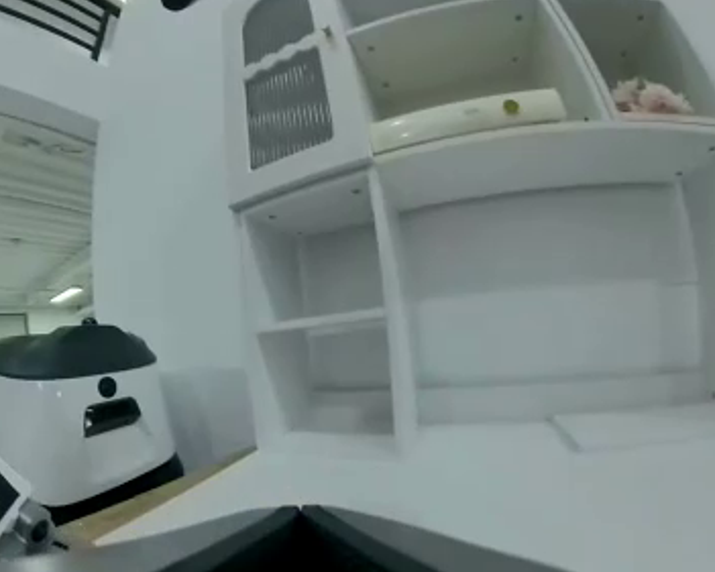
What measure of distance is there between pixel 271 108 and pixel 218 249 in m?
0.476

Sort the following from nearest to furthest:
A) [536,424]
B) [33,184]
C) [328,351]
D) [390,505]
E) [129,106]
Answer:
1. [390,505]
2. [536,424]
3. [328,351]
4. [129,106]
5. [33,184]

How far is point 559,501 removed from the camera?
0.289m

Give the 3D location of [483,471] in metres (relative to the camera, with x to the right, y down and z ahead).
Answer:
(0.199, 0.262, 0.397)

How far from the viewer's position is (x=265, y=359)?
1.869ft

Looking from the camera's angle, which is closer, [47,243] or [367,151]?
[367,151]

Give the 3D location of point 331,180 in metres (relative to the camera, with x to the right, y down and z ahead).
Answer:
(-0.042, -0.185, 0.541)

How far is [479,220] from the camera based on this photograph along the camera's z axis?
695mm

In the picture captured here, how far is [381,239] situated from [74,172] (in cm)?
256.3

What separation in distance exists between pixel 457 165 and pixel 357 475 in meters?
0.544

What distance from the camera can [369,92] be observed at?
63.8cm

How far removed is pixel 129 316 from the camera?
3.394 ft

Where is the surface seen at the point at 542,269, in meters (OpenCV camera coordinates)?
(0.396, -0.047, 0.642)

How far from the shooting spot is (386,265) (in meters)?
0.501

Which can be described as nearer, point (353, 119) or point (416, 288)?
point (353, 119)

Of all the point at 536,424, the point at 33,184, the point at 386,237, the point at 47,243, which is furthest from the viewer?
the point at 47,243

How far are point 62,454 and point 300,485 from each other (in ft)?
1.768

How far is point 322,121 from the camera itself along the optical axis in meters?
0.545

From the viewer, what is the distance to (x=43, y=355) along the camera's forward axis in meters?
0.448

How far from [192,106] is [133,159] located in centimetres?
38.1

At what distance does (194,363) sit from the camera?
2.949 ft

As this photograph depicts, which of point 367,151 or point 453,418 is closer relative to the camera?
point 367,151

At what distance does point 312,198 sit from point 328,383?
43.9 centimetres
